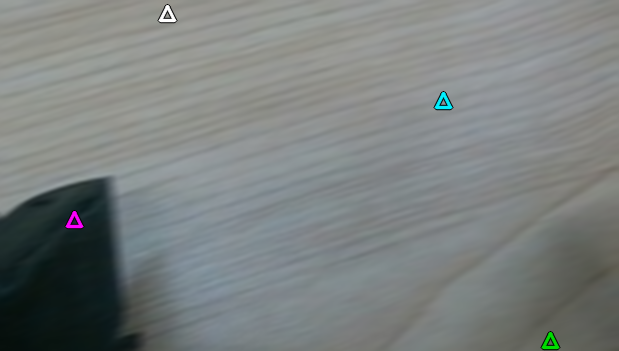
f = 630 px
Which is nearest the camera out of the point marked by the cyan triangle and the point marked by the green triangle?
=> The point marked by the green triangle.
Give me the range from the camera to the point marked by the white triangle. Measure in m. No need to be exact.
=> 0.15 m.
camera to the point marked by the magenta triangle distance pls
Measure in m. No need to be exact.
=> 0.08 m.
